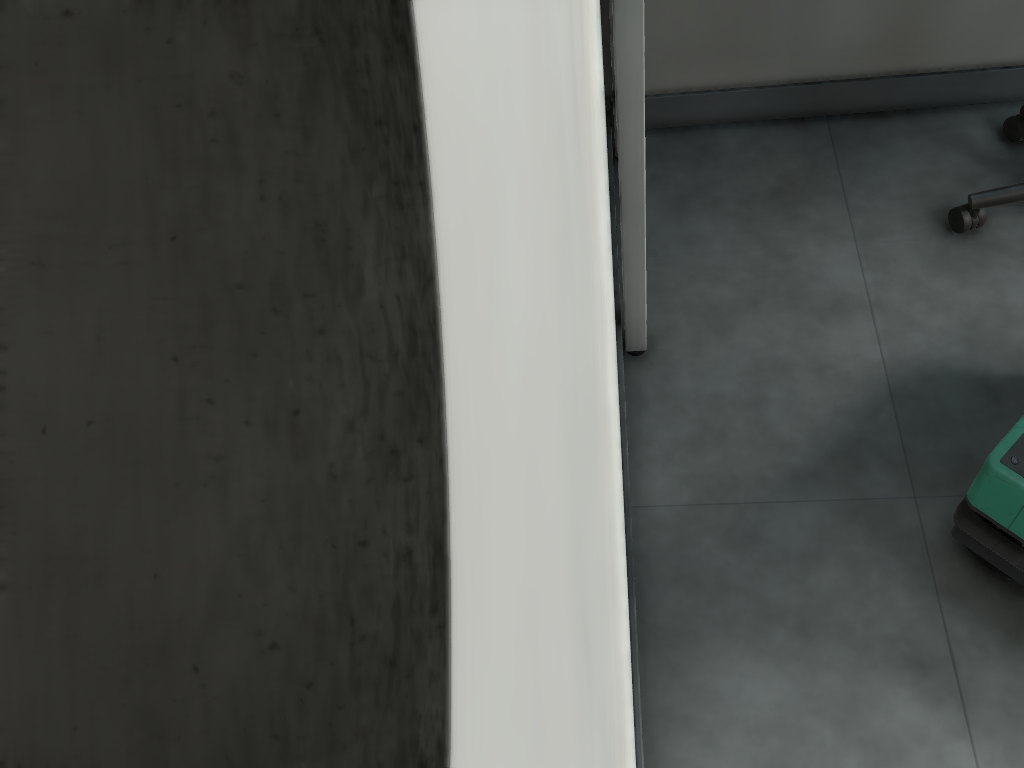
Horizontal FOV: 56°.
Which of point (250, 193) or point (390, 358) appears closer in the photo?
point (250, 193)

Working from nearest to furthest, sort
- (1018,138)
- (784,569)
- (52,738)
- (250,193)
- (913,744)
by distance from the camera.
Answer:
(52,738)
(250,193)
(913,744)
(784,569)
(1018,138)

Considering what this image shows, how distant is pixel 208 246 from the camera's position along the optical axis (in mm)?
371

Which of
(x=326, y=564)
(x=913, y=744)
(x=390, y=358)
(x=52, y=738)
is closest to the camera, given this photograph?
(x=52, y=738)

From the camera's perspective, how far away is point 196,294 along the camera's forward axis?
358 mm

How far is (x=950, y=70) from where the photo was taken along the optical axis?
1.814 meters

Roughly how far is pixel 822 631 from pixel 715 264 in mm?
677

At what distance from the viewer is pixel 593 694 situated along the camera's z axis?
3.29 inches

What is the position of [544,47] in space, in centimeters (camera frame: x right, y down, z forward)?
(0.2, -2.0, 5.9)

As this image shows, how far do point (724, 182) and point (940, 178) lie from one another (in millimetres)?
386

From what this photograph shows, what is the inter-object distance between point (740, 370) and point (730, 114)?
1.939 feet

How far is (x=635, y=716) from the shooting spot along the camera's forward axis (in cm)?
123.3

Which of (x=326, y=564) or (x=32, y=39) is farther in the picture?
(x=326, y=564)

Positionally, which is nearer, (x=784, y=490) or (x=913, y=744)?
(x=913, y=744)

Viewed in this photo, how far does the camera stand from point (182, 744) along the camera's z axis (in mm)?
330

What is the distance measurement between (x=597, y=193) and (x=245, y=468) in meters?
0.211

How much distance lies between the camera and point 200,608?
0.349m

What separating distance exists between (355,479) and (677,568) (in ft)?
3.112

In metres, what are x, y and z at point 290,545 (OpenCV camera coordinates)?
(-0.101, 0.074, 0.445)

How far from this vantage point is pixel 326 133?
53.3 centimetres

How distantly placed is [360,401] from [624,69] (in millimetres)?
727

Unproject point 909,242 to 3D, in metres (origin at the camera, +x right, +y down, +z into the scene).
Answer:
(0.696, -0.248, 1.701)

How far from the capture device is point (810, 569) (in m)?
1.395
